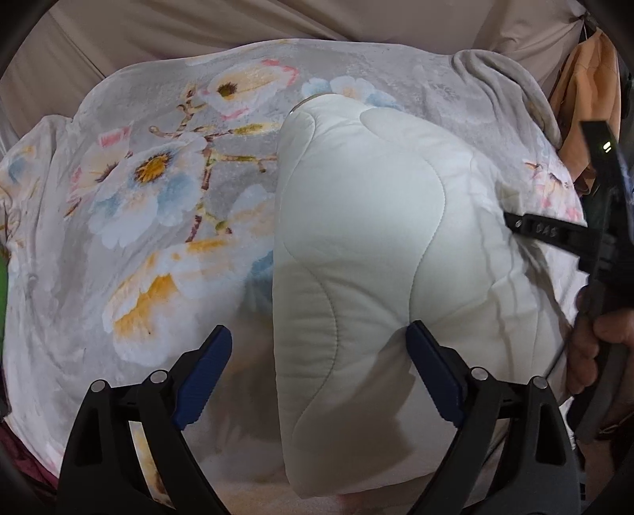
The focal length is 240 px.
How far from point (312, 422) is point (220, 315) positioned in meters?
0.139

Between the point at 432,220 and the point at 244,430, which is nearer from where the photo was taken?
the point at 432,220

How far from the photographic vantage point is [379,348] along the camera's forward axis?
0.111 meters

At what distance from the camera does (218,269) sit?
230 mm

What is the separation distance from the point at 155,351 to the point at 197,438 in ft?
0.310

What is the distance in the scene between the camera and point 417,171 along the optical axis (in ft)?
0.437

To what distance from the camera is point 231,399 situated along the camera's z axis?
179 mm

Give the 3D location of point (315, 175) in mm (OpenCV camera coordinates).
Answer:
(-1, -49, 139)

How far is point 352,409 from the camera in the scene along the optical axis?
0.106 metres

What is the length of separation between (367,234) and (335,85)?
0.355 metres

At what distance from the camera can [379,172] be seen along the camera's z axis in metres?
0.132

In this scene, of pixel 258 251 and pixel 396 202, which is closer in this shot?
pixel 396 202

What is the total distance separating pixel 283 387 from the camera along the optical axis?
4.55 inches

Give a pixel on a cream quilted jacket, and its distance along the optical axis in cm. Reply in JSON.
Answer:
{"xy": [369, 246], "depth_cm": 12.1}

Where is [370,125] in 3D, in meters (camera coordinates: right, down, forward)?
(0.038, -0.094, 0.152)

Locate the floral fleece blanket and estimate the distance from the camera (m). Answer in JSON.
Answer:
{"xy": [151, 190], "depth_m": 0.272}

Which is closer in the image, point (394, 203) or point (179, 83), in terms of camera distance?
point (394, 203)

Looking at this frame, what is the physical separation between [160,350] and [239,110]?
0.361 meters

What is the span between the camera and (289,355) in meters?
0.118
